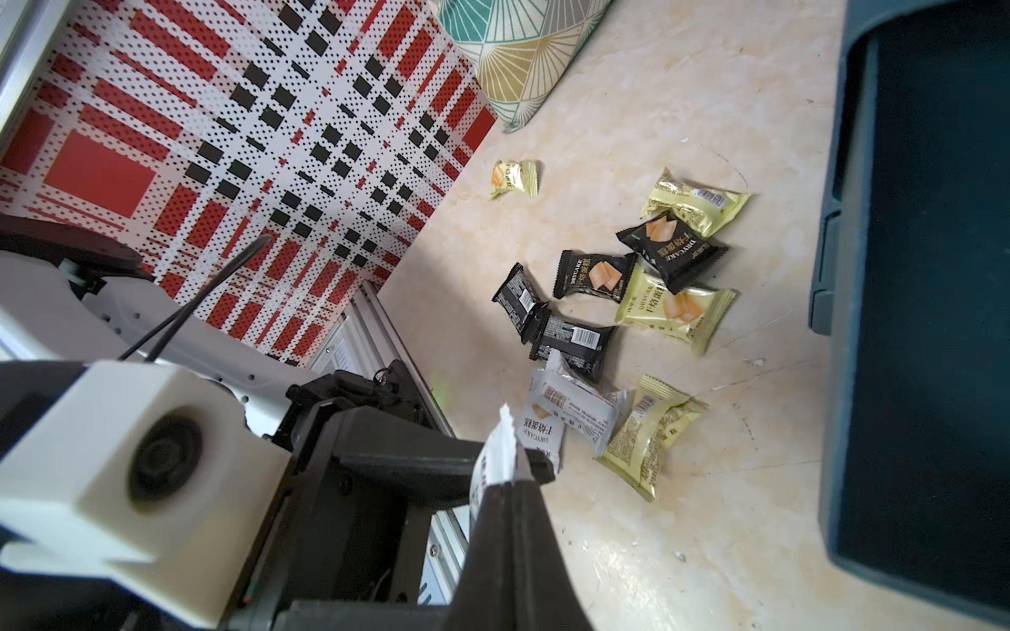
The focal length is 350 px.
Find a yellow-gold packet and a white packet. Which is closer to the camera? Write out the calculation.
Yellow-gold packet: at (664, 410), depth: about 26.4 cm
White packet: at (587, 410), depth: about 29.7 cm
Comparison: 26.4 < 29.7
Answer: yellow-gold packet
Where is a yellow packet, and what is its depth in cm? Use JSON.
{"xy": [706, 206], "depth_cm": 29.8}
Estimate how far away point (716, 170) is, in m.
0.331
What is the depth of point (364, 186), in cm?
58.5
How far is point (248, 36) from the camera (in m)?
0.429
